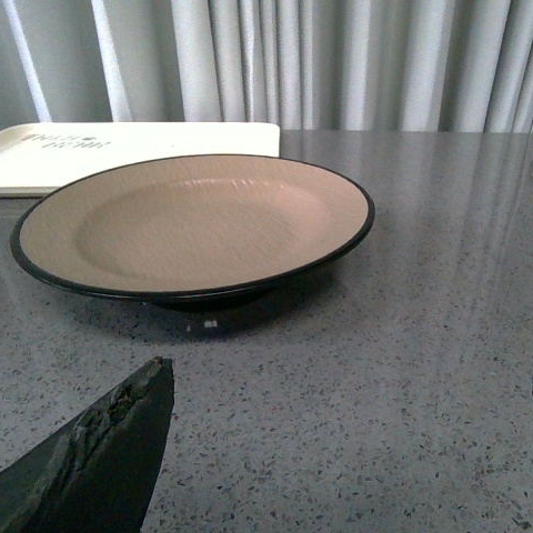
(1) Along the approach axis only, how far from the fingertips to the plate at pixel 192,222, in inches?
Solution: 9.0 inches
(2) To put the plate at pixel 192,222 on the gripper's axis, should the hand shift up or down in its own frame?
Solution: Down
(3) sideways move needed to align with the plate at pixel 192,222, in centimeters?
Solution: Left: 9.5 centimeters
